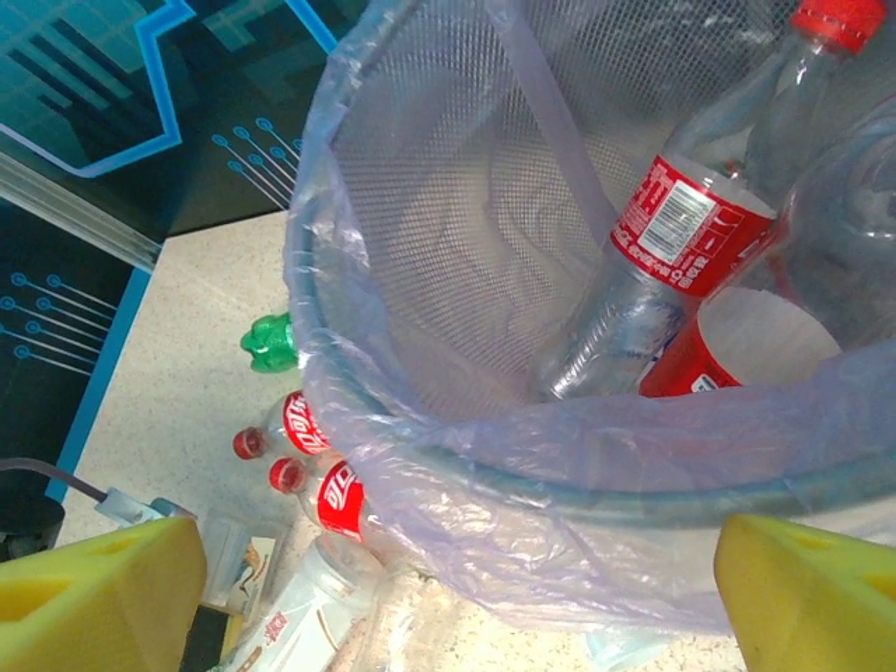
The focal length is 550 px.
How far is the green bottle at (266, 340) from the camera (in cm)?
57.0
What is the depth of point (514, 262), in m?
0.34
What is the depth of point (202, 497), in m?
0.59
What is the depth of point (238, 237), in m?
0.76
